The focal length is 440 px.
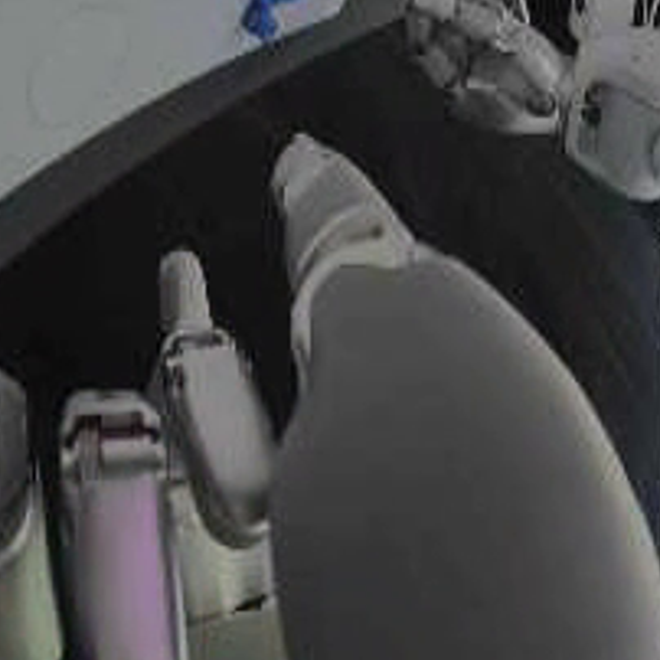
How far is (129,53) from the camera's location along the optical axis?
0.205 metres

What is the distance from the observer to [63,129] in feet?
0.660

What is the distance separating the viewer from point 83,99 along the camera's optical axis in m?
0.199

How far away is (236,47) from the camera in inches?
11.89

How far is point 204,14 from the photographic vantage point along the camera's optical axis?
0.236m

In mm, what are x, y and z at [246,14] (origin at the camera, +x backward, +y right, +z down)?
(-271, -55, -175)

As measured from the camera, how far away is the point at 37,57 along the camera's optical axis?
150 millimetres

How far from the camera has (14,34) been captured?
0.131 metres

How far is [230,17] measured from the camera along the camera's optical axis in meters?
0.264

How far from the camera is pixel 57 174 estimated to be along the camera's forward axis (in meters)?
0.240

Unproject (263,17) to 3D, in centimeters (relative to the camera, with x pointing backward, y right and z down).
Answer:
(-27.4, -4.4, -17.3)
